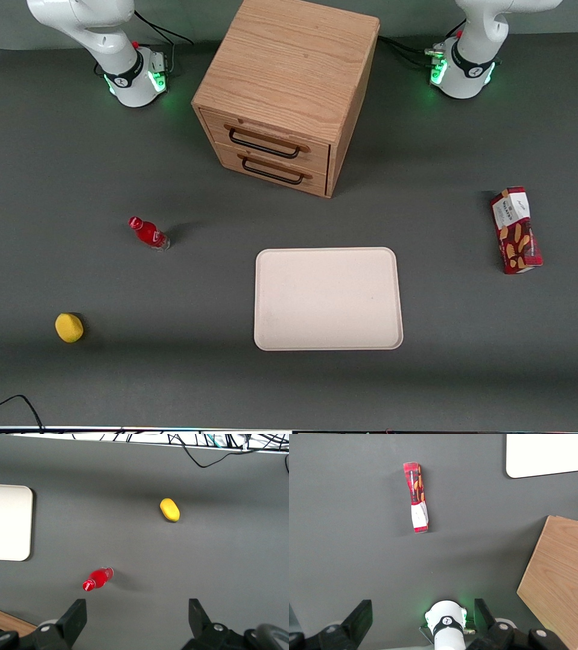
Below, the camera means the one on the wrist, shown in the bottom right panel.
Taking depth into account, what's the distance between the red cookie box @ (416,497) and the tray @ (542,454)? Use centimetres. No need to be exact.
44

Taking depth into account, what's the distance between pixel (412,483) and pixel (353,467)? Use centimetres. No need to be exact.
22

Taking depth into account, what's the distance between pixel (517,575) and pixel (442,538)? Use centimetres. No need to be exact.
36

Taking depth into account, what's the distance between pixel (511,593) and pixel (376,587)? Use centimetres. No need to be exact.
58

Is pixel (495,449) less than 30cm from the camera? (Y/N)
N

